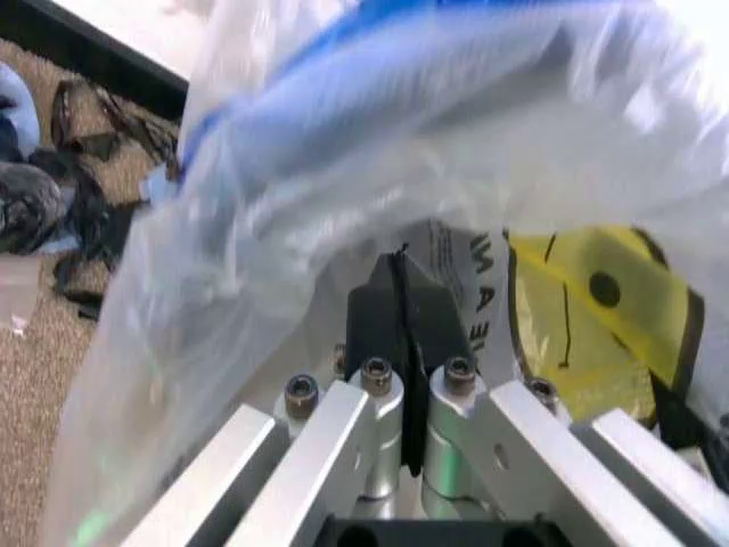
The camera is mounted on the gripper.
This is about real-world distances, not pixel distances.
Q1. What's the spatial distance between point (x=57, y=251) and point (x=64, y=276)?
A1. 1.6 cm or so.

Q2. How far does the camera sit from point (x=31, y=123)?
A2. Around 30.6 cm.

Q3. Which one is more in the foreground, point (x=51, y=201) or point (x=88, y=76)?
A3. Point (x=51, y=201) is nearer the lens.

